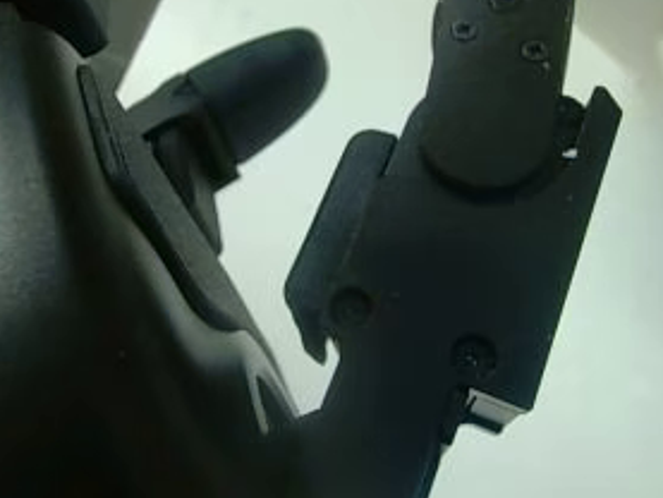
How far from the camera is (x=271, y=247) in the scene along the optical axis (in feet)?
1.39

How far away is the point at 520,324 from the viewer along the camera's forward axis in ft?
0.25

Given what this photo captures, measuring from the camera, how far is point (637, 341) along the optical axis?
277 millimetres

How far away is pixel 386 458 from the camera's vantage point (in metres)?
0.07

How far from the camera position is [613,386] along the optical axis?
0.28 meters

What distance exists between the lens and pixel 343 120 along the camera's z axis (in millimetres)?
403

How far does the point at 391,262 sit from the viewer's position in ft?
0.26
